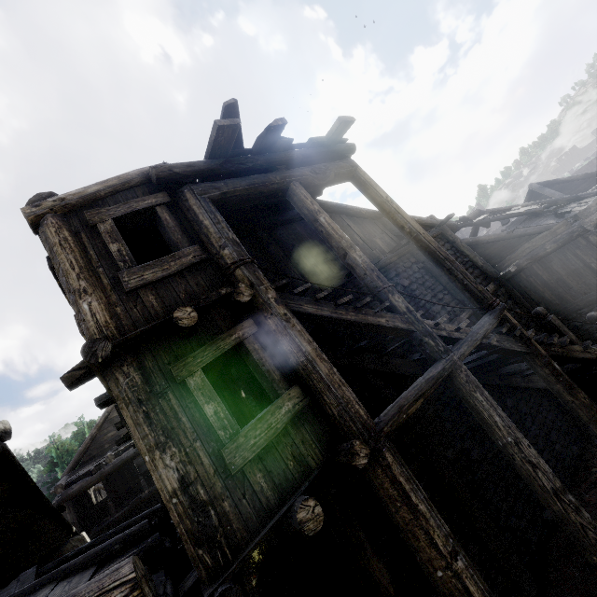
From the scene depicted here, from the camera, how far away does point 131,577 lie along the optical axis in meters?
2.49

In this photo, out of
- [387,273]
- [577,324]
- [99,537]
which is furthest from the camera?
[577,324]

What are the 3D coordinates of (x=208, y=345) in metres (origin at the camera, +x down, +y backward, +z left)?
(0.66, -4.20, 1.27)

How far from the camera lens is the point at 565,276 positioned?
1198cm

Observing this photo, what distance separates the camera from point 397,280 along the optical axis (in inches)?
373

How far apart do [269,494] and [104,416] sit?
1948cm

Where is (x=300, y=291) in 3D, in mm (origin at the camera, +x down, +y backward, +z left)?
(-119, -5066, -40)

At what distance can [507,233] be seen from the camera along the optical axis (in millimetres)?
13047

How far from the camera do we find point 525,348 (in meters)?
6.33

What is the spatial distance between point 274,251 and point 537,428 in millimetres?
8649

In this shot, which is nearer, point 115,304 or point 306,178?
point 115,304

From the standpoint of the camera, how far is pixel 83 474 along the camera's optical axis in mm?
15398

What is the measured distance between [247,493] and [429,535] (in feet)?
7.58

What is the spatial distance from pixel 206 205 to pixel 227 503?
4.46m

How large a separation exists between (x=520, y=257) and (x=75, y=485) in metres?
23.5

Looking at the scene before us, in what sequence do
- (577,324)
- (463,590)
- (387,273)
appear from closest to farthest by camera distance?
(463,590) → (387,273) → (577,324)

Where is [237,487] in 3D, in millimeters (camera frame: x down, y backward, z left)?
(2191, -3463, 709)

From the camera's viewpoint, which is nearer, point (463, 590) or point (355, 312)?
point (463, 590)

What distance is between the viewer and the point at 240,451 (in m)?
3.59

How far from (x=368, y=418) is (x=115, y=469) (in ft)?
55.7

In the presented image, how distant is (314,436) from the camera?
13.5 ft

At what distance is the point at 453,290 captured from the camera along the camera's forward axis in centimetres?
990

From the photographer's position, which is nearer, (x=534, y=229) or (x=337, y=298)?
(x=337, y=298)
